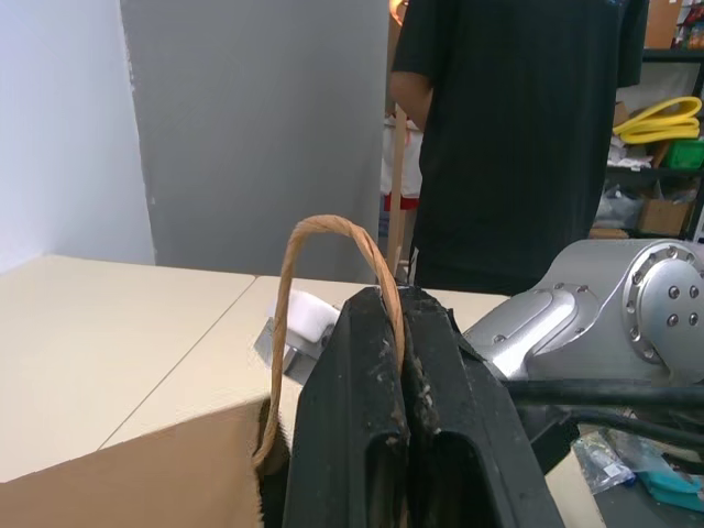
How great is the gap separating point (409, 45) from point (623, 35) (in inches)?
14.95

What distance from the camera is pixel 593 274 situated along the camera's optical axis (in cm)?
18.6

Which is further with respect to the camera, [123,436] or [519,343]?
[123,436]

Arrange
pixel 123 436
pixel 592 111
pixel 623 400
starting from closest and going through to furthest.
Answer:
1. pixel 623 400
2. pixel 123 436
3. pixel 592 111

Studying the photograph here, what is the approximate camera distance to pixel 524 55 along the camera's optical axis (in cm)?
68.2

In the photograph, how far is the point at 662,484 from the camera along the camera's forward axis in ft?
3.541

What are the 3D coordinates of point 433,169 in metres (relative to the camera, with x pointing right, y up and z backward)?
(0.147, 0.175, -0.791)

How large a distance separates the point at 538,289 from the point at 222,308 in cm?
44.3

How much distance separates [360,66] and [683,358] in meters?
0.825

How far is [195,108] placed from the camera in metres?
0.851

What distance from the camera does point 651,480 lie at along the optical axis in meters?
1.093

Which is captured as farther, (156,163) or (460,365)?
(156,163)

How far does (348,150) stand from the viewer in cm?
91.6

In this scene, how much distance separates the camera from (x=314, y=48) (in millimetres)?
839

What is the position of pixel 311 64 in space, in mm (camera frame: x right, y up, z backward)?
(-81, 396, -847)

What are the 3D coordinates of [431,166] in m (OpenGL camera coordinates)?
(0.144, 0.182, -0.795)

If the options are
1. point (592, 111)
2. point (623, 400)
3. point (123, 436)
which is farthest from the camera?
point (592, 111)

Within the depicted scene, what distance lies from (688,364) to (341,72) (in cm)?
82.2

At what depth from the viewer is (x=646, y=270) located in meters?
0.175

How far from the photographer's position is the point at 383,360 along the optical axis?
0.064 metres

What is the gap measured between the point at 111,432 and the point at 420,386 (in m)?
0.387

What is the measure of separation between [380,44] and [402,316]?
2.975ft

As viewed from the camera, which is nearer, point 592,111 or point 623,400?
point 623,400
